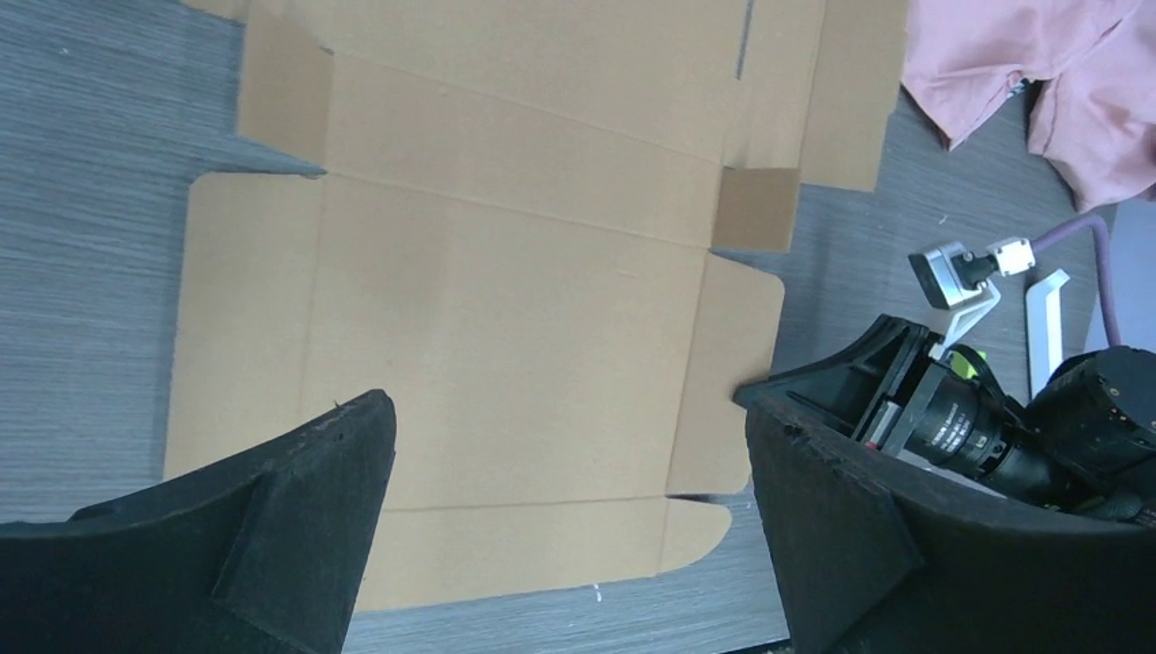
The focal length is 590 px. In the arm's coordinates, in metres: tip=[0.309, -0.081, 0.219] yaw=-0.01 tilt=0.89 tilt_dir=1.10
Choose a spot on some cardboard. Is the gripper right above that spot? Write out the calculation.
Cardboard: at (483, 275)
Where the gripper would land: (397, 328)
Offset right in the image ≈ 0.050 m
Offset up in the image ≈ 0.028 m
Image right, in the arm's axes = (cos(yaw), sin(yaw)) = (cos(-0.01), sin(-0.01)) = (1.000, -0.010)
Image up, in the arm's axes = (-sin(yaw), cos(yaw)) = (0.010, 1.000)
Move = offset right * image right + offset up * image up = 0.050 * (1.000, -0.010) + 0.028 * (0.010, 1.000) = (0.050, 0.028) m
New position = tip + move = (0.309, -0.081) + (0.050, 0.028) = (0.359, -0.053) m
Length of the move = sqrt(0.050^2 + 0.028^2) = 0.057 m
Lined up (within 0.02 m)? 0.057 >= 0.02, so no
